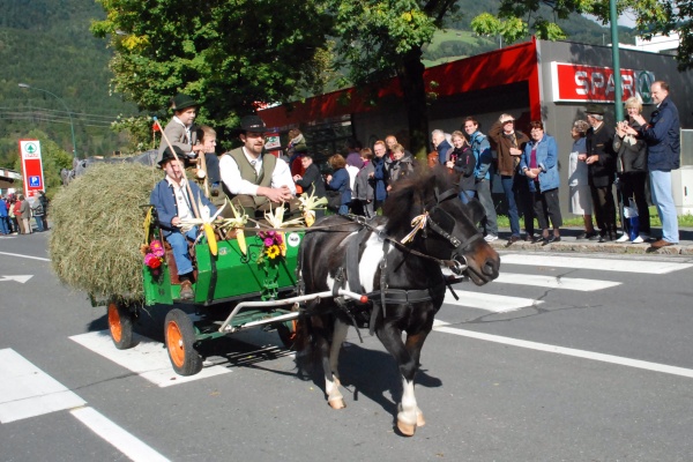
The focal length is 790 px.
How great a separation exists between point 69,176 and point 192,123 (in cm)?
211

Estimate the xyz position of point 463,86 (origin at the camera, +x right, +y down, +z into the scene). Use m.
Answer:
(3.33, -4.11, 22.47)

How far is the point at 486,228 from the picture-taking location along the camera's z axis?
15.3 meters

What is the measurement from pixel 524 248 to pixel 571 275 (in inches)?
121

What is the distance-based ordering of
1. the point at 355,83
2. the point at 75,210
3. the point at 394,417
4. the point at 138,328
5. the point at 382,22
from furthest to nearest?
the point at 355,83 > the point at 382,22 > the point at 138,328 > the point at 75,210 > the point at 394,417

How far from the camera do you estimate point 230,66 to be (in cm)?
2406

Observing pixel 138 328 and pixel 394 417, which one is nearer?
pixel 394 417

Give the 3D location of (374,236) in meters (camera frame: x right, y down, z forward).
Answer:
(0.20, 0.04, 5.67)

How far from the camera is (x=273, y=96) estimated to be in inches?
981

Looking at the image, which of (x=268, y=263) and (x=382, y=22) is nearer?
(x=268, y=263)

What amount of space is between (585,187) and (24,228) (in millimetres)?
30601

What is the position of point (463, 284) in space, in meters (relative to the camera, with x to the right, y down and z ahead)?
(1.63, 0.75, 11.04)

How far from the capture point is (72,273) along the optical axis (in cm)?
829

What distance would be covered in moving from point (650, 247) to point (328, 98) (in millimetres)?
17485

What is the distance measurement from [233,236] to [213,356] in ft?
4.98

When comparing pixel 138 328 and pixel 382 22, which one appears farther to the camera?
pixel 382 22

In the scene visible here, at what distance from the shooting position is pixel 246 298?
752 centimetres

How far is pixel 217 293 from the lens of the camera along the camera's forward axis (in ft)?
23.4

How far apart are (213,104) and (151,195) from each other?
57.1 feet

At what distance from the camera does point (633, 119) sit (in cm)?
1187

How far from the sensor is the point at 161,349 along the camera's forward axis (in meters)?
8.60

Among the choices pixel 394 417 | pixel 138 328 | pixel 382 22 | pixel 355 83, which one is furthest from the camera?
pixel 355 83

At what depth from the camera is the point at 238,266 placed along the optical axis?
23.3 feet
